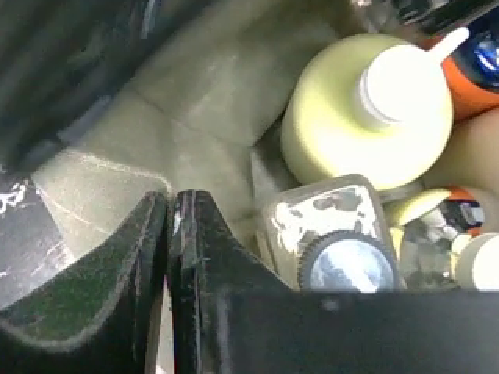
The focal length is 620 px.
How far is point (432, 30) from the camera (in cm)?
18.3
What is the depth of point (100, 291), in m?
0.084
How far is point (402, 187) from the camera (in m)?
0.312
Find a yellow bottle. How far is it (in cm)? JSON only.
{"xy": [369, 110], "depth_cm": 25.2}
